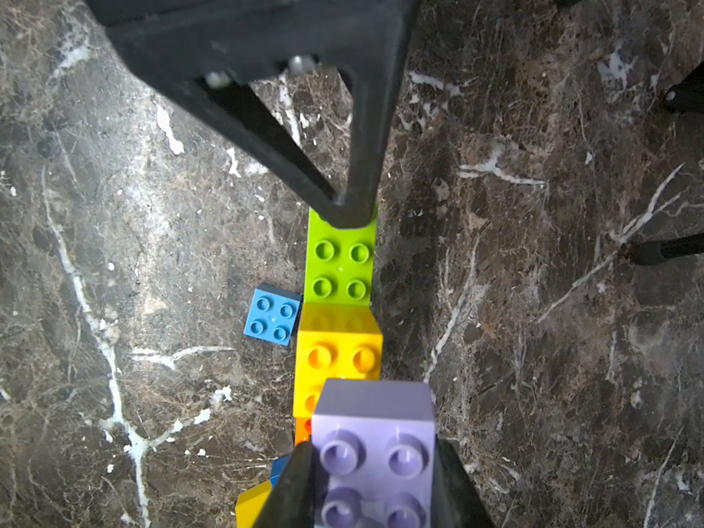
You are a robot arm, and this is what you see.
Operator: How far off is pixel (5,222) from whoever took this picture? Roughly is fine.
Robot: 0.24 metres.
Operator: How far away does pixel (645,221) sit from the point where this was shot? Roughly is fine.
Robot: 0.28 metres.
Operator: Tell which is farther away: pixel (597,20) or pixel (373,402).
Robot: Pixel (597,20).
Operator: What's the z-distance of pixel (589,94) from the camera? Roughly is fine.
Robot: 0.26 metres.
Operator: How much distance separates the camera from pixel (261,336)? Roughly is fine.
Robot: 0.24 metres.
